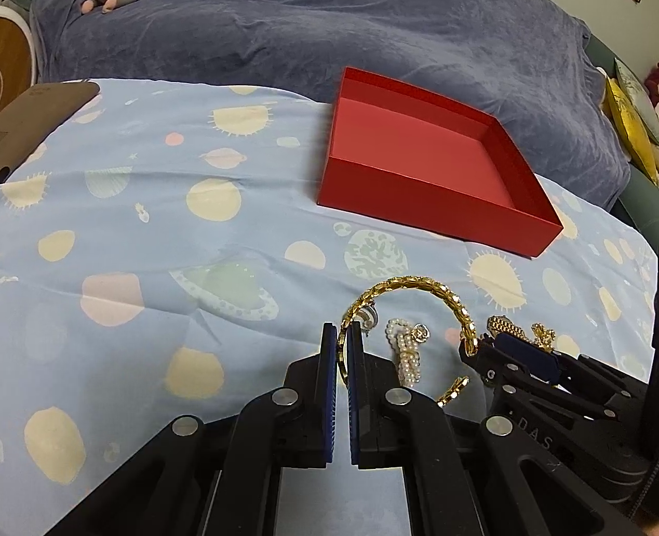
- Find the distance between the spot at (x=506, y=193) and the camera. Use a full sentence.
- The spot at (x=506, y=193) sits 0.357 m from the camera.
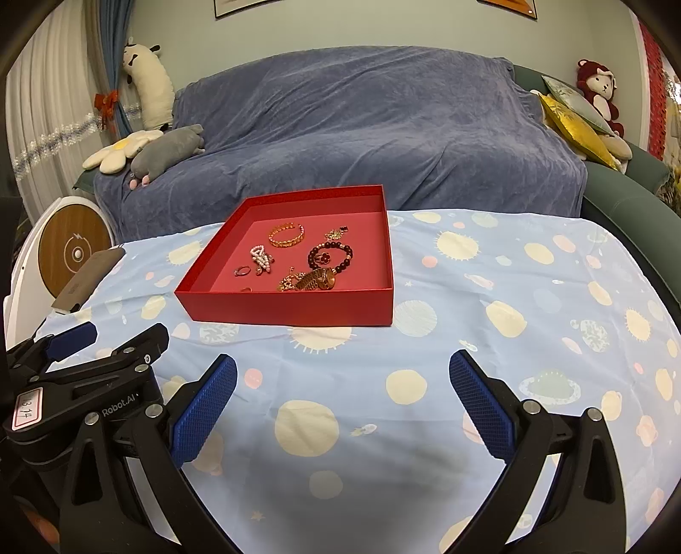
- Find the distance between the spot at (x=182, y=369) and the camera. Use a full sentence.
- The spot at (x=182, y=369) sits 0.228 m from the camera.
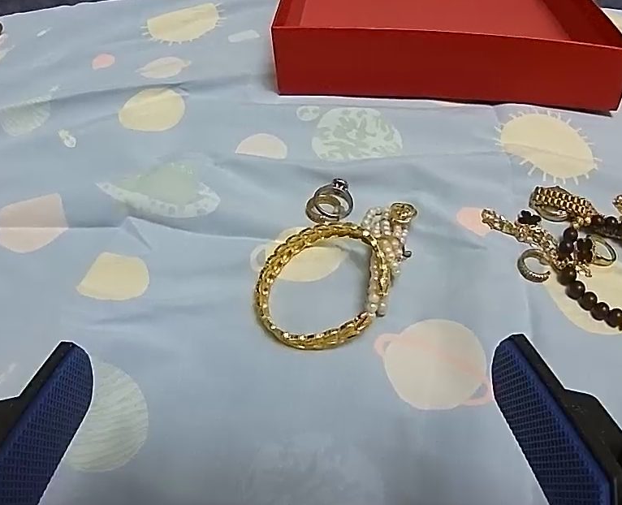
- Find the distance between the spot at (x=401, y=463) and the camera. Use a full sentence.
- The spot at (x=401, y=463) sits 0.170 m from the camera.
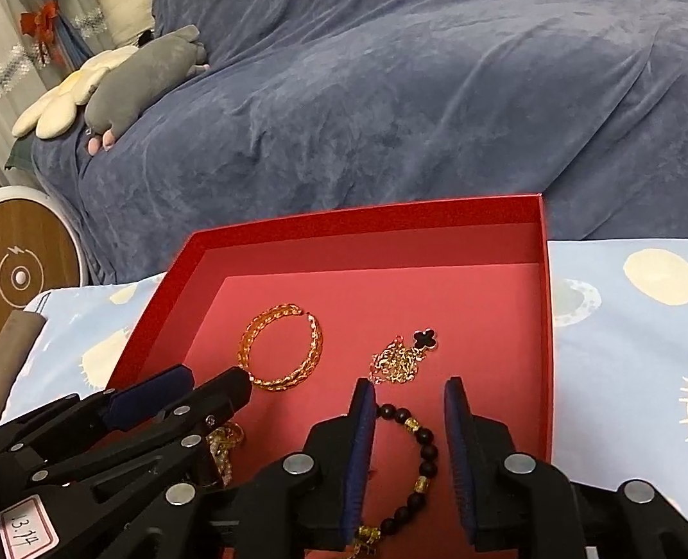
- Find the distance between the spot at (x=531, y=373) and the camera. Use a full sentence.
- The spot at (x=531, y=373) sits 0.166 m from the camera.
